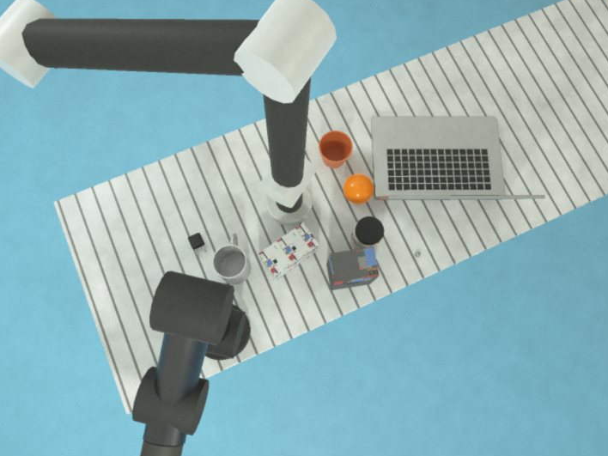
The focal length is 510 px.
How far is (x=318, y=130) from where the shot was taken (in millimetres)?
1327

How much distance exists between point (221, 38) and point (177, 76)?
1760 mm

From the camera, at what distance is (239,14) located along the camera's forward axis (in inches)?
91.25

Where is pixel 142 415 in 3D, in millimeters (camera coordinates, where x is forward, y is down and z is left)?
(905, 332, 287)

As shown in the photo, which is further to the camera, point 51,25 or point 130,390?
point 130,390

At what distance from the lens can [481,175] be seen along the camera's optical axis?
50.72 inches

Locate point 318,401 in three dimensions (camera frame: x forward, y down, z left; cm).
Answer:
(192.4, 65.9, -5.5)

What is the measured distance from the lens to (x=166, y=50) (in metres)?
0.629

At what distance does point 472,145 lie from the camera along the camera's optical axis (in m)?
1.308

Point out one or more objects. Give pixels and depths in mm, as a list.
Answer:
- box (288, 251): 1173 mm
- mug (231, 263): 1238 mm
- laptop (438, 159): 1298 mm
- cup (335, 148): 1311 mm

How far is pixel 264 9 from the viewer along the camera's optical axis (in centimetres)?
232.6

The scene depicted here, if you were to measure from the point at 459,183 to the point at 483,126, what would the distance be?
0.573 ft

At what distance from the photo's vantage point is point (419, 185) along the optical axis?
50.37 inches

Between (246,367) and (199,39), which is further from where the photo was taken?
(246,367)

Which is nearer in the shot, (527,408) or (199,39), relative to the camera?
(199,39)

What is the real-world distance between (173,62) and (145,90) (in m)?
1.717

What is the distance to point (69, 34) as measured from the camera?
26.44 inches

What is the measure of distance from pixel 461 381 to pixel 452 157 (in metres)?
1.035
